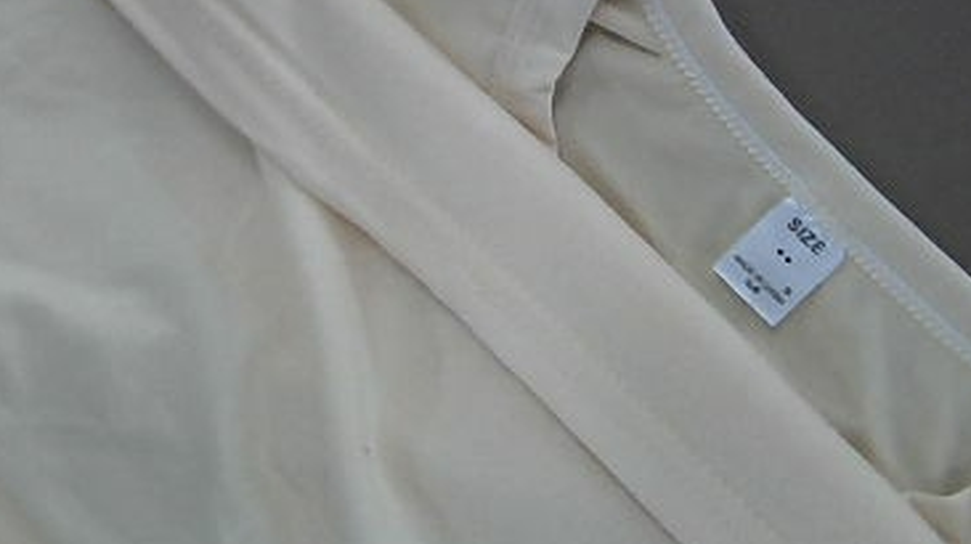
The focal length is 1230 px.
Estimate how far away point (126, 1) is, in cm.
31.4
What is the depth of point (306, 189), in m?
0.311
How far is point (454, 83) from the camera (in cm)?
29.3
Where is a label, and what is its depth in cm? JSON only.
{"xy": [786, 256], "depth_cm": 28.6}
